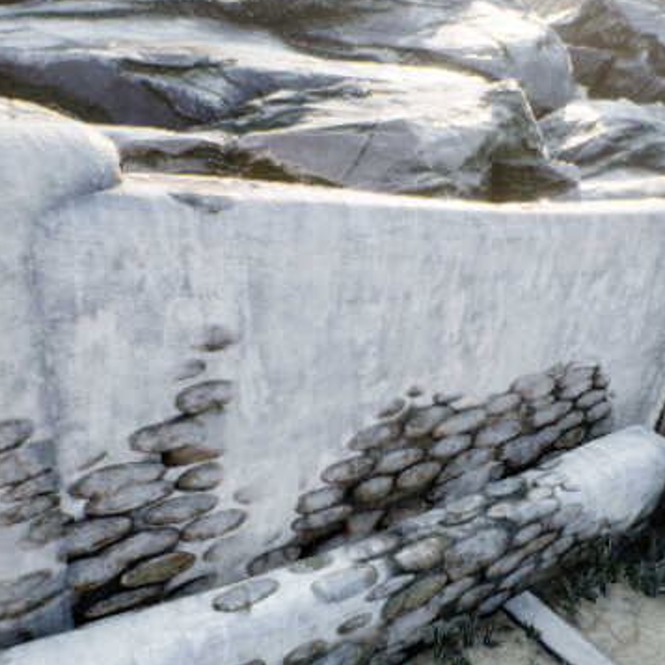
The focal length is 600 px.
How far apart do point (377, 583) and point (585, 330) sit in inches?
91.1

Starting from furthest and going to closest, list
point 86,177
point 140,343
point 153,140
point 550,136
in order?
1. point 550,136
2. point 153,140
3. point 140,343
4. point 86,177

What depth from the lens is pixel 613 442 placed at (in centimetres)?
483

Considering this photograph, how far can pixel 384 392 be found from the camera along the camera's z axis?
352cm

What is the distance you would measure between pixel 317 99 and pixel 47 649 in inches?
320

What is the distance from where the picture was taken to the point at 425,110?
7225 millimetres

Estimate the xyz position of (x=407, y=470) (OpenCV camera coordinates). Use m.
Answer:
(0.52, 0.92, 3.93)

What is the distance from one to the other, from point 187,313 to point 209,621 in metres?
1.61

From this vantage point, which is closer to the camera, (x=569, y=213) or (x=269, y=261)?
(x=269, y=261)

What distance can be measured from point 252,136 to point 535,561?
17.5 feet

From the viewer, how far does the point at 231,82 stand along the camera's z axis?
1069cm

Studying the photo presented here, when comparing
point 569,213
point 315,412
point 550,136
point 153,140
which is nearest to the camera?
point 315,412

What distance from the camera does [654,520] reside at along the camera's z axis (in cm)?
513

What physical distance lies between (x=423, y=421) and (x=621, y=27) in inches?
837

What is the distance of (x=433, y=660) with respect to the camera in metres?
4.04

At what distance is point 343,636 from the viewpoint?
355 centimetres

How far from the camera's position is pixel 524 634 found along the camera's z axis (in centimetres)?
424

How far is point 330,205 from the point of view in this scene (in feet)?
9.44

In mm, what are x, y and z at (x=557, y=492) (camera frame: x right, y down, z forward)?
(1701, 1205, 4257)

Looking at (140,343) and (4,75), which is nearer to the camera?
(140,343)

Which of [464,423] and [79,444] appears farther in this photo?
[464,423]

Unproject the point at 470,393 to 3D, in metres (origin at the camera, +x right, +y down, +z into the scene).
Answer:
(0.94, 0.41, 3.90)

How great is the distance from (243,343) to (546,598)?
11.0 ft
